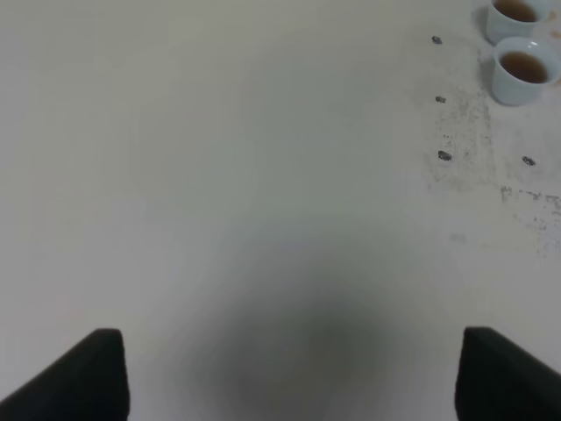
The distance from the camera to the spot at column 123, row 274 is 362 millimetres.
The depth of the spot at column 181, row 283 is 362 millimetres.
The spot at column 167, row 212 and the spot at column 109, row 33 sit about 199 millimetres from each other.
From the look of it, the spot at column 109, row 33 is 483 millimetres from the camera.
The estimated depth of the spot at column 312, row 346 from the camera is 348 millimetres.
